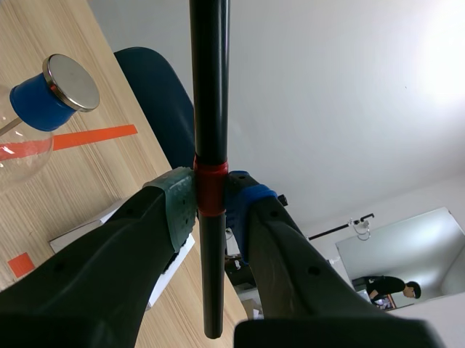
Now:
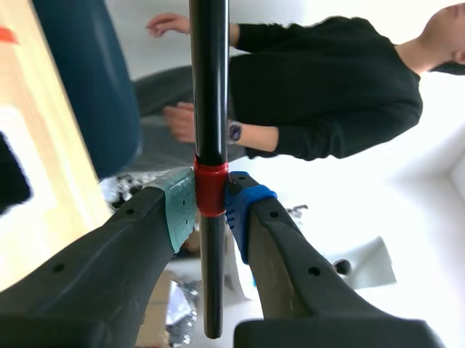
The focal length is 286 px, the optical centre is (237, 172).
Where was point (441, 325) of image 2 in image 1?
out of view
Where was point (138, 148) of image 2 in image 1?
hidden
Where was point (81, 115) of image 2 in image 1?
hidden
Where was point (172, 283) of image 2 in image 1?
[253, 310]
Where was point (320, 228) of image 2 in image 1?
[389, 234]
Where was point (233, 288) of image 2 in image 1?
hidden
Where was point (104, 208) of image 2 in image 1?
hidden
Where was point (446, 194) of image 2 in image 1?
out of view
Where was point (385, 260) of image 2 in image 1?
out of view
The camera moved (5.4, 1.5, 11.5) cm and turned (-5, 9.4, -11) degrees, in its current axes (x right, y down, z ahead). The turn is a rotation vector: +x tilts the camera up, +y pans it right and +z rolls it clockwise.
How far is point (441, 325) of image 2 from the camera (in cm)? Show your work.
Same point in image 1: out of view, so can't triangulate
Depth by eye ≈ 204.7 cm
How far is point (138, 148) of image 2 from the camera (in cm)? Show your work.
Same point in image 1: hidden, so can't triangulate
Depth by eye ≈ 58.8 cm
